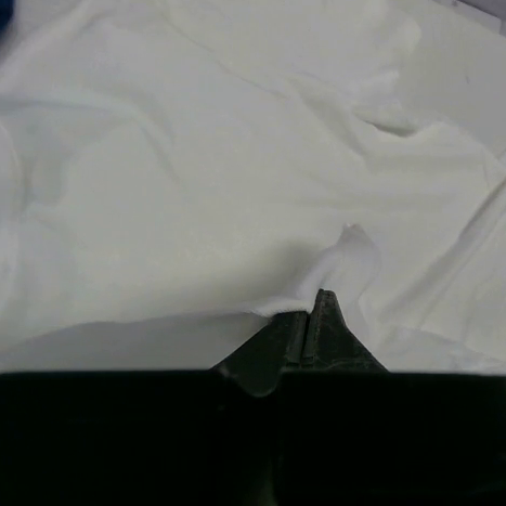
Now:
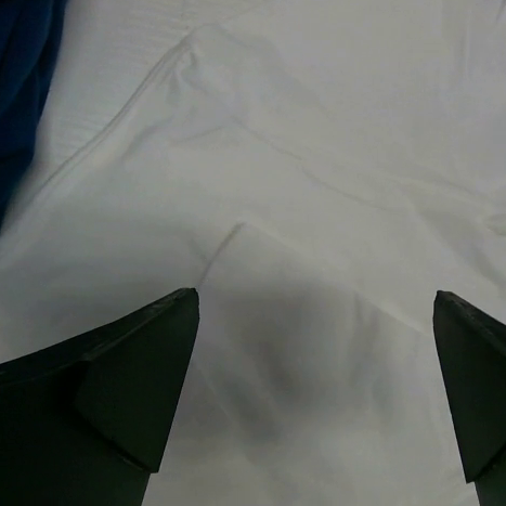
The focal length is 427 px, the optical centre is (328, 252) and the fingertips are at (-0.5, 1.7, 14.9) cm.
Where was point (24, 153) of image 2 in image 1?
[6, 9]
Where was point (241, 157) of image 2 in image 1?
[167, 43]
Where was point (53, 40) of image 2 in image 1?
out of view
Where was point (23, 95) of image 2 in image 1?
out of view
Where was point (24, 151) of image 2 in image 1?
[5, 10]
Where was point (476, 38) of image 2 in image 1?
out of view
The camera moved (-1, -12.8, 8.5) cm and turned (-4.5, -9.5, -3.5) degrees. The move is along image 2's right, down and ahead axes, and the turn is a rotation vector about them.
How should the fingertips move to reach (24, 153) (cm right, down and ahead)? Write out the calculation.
Same point in image 1: (6, 9)
Lens distortion: small
With the camera's turn undone = (6, 9) rotated by (4.5, 9.5, 3.5) degrees = (108, -26)
Parallax in y = -26 − 153 = -179 px
Pixels from centre = -26 − 252 = -278 px
Depth = (focal length × move down − pixels from centre × move ahead) ÷ parallax = (427 × (-12.8) − (-278) × 8.5) ÷ (-179) = (-5465.6 − (-2363)) ÷ (-179) = -3102.6 ÷ (-179) = 17.3 cm
Right of the camera ≈ -12.5 cm
Down from the camera ≈ -4.1 cm
From the fingertips = (right, down, depth) − fingertips = (-12.5, -4.1, 17.3) − (-0.5, 1.7, 14.9) = (-12.0, -5.8, 2.4) cm
Would closing now pinch that exact spot? no
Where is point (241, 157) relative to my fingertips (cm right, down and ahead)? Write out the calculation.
Same point in image 1: (167, 43)
Lens distortion: small
With the camera's turn undone = (167, 43) rotated by (4.5, 9.5, 3.5) degrees = (253, 3)
Parallax in y = 3 − 157 = -154 px
Pixels from centre = 3 − 252 = -249 px
Depth = (focal length × move down − pixels from centre × move ahead) ÷ parallax = (427 × (-12.8) − (-249) × 8.5) ÷ (-154) = (-5465.6 − (-2116.5)) ÷ (-154) = -3349.1 ÷ (-154) = 21.7 cm
Right of the camera = (x − centre x) × depth ÷ focal length = (241 − 328) × 21.7 ÷ 427 = -4.4 cm
Down from the camera = (y − centre y) × depth ÷ focal length = (157 − 252) × 21.7 ÷ 427 = -4.8 cm
From the fingertips = (right, down, depth) − fingertips = (-4.4, -4.8, 21.7) − (-0.5, 1.7, 14.9) = (-3.9, -6.5, 6.8) cm
Would closing now pinch that exact spot? no
